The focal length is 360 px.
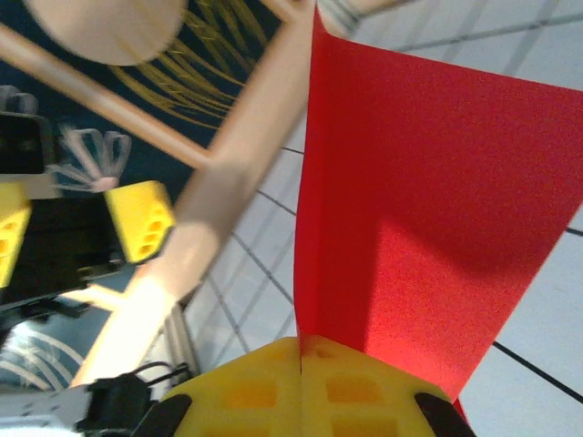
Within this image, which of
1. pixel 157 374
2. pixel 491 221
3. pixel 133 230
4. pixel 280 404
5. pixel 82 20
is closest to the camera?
pixel 280 404

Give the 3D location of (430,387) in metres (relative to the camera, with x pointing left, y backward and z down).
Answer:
(-0.025, -0.064, 0.030)

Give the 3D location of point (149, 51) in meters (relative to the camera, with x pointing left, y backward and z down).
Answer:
(0.256, -0.647, -0.310)

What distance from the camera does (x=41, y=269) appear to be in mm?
232

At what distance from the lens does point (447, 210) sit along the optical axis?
0.429 ft

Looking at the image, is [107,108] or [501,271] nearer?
[501,271]

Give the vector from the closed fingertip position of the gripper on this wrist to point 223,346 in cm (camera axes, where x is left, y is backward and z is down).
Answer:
(10.9, -47.5, 16.2)

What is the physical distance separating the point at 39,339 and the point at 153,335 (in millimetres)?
215

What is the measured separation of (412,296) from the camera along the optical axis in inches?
5.31

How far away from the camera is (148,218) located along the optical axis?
0.240m

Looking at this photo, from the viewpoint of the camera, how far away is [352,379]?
0.070 meters

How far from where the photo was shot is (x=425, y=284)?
0.441 ft

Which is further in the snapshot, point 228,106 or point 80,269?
point 228,106

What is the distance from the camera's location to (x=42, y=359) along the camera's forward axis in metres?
0.710

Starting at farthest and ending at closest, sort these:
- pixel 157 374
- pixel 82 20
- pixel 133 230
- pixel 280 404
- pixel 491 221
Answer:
pixel 157 374 > pixel 82 20 > pixel 133 230 > pixel 491 221 > pixel 280 404

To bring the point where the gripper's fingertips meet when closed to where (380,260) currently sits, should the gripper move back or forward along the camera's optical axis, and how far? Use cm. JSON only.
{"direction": "forward", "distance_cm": 3.9}

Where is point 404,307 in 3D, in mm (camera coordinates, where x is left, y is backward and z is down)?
(-43, -135, 32)

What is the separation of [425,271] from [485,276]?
0.024 m

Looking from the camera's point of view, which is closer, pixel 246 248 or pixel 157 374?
pixel 246 248

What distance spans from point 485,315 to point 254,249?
0.510m

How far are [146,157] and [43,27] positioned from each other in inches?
9.93

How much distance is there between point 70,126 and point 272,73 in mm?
396

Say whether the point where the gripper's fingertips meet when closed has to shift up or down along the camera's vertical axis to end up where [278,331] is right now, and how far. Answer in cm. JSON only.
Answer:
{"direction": "down", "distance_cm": 11.1}

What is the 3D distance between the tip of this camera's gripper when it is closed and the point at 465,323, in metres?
0.079

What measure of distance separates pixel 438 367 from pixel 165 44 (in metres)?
0.703

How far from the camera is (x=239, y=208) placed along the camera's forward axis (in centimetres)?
76.4

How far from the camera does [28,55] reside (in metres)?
0.569
